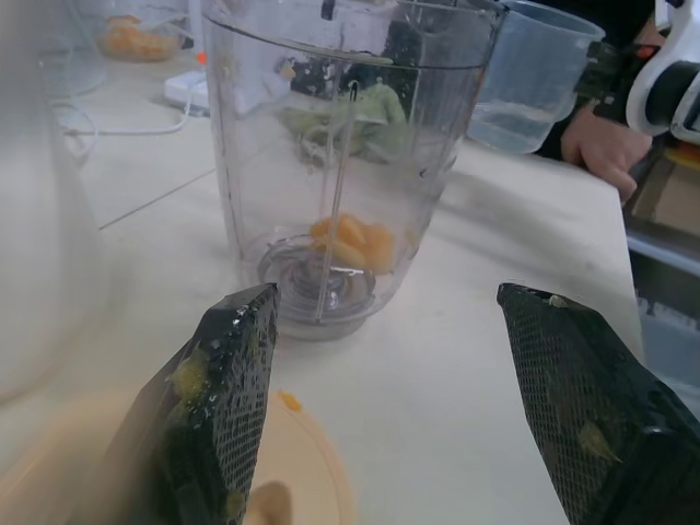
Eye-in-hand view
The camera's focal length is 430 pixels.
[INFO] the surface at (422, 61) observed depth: 0.14 meters.
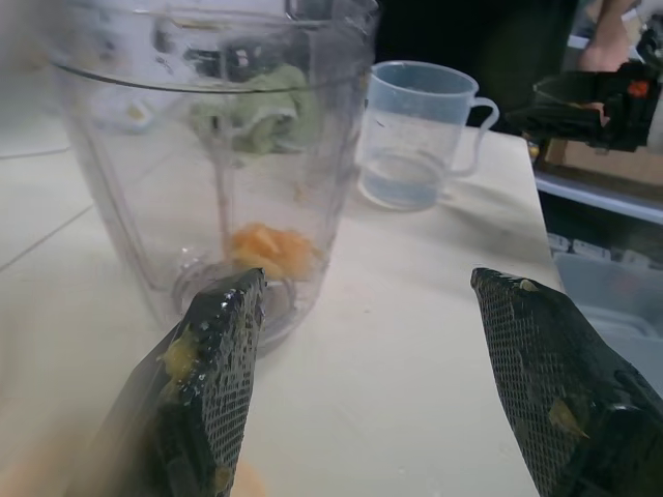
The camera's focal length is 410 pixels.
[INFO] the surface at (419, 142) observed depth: 0.35 meters.
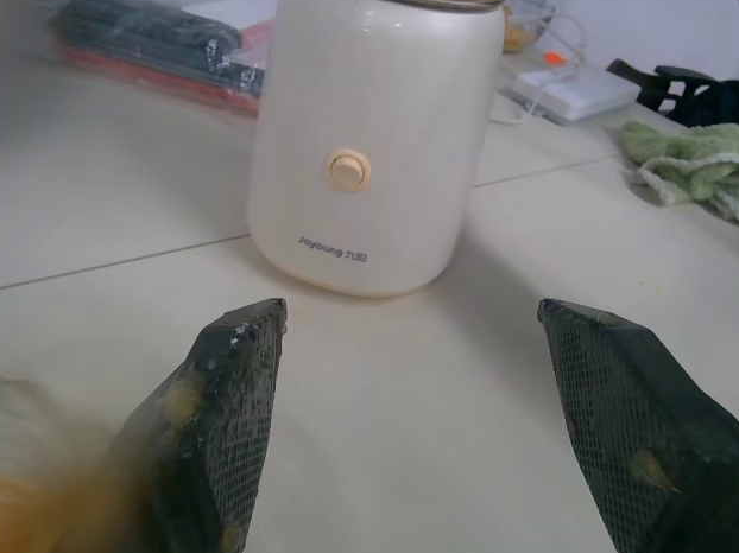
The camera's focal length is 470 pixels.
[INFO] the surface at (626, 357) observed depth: 0.07 meters.
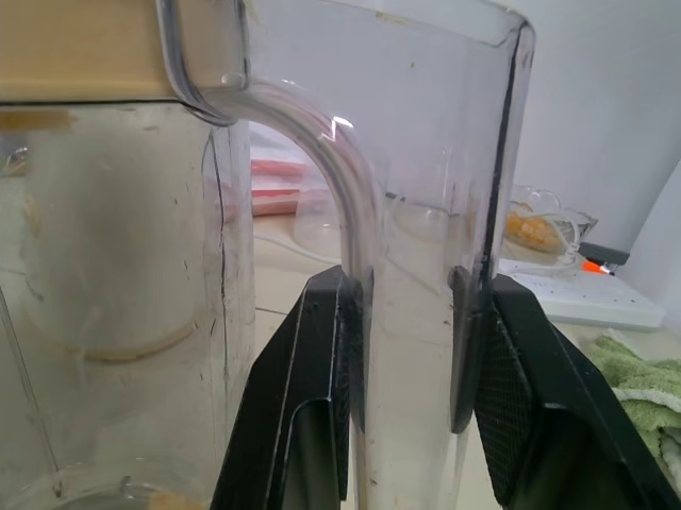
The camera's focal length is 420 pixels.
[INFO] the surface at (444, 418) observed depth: 0.08 meters.
